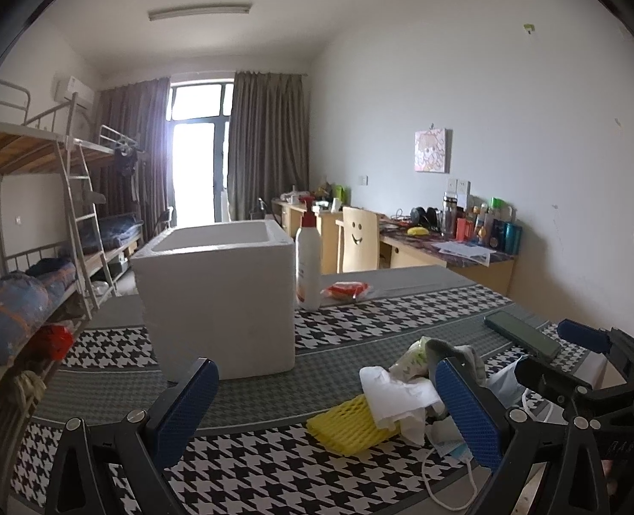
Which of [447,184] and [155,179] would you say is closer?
[447,184]

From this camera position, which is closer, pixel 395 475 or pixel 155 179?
pixel 395 475

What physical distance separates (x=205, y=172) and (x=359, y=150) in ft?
7.571

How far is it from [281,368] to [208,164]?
3816 mm

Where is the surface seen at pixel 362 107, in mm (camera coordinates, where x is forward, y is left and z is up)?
(2234, -419, 1473)

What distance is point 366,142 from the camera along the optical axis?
2247 mm

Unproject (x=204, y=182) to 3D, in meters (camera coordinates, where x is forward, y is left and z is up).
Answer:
(3.482, 1.639, 1.121)

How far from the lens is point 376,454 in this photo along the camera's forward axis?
0.592ft

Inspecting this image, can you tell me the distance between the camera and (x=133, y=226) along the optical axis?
2.717m

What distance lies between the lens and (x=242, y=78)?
3086mm

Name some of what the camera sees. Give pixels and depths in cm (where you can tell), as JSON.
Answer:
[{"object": "white foam box", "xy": [216, 302], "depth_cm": 24.6}, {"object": "yellow foam net", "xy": [346, 427]}, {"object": "pump bottle", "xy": [307, 263], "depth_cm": 43.5}, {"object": "red snack packet", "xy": [346, 289], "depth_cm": 49.7}, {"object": "dark phone", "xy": [523, 333], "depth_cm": 33.6}, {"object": "grey-green cloth", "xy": [452, 353]}]

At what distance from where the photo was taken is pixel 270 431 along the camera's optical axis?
0.679ft

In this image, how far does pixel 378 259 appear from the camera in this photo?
1218 millimetres

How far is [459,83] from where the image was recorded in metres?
1.163

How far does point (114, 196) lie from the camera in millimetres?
2833

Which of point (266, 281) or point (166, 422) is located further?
point (266, 281)

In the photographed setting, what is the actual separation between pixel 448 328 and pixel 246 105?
3870 millimetres

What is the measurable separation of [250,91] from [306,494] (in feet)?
13.543
